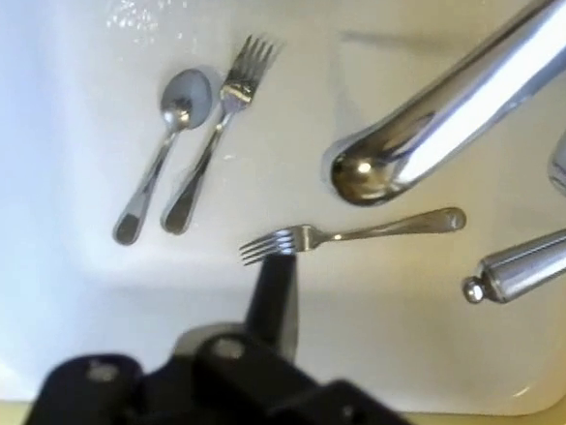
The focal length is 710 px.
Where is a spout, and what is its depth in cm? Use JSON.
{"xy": [381, 159], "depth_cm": 25.5}
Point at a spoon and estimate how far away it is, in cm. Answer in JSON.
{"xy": [188, 91], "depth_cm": 61.4}
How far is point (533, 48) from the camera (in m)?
0.257
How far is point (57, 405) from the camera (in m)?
0.100
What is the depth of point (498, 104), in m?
0.259
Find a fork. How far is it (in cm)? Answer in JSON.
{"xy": [253, 59], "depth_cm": 61.5}
